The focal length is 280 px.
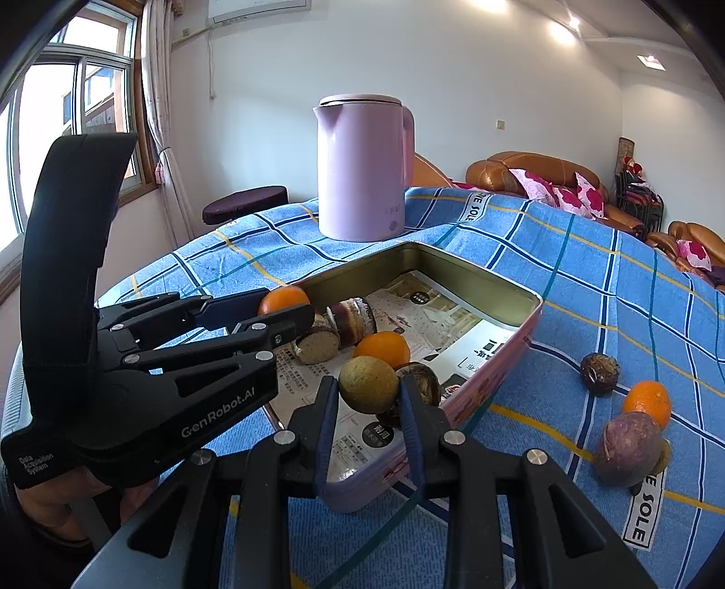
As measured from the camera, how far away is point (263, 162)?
6.064 ft

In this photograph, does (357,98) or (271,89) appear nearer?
(357,98)

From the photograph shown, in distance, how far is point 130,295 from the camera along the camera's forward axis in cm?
27.1

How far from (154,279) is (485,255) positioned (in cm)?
44.3

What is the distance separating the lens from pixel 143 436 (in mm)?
52

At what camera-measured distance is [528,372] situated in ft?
0.600

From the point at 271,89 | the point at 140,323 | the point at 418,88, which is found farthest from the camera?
the point at 418,88

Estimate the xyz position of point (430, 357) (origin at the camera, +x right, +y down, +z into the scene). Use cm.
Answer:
(4.9, 3.4, 20.4)

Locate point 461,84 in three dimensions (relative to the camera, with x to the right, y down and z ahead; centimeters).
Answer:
(83.8, -199.0, 171.9)

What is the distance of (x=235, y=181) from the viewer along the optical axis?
187.1 centimetres

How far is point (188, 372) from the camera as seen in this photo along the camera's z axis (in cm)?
8.0

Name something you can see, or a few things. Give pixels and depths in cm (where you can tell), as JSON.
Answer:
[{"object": "purple fruit", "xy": [628, 449]}, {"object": "yellow-green round fruit", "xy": [368, 384], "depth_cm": 11.1}, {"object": "dark fruit", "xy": [599, 374], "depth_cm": 14.9}]

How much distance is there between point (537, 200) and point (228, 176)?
2406 millimetres

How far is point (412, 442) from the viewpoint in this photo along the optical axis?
8.5cm

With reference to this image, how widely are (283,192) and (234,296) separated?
5.567 feet

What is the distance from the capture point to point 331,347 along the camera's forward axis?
19.8 cm

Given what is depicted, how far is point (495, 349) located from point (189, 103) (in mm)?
2511

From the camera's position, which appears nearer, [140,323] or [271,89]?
[140,323]
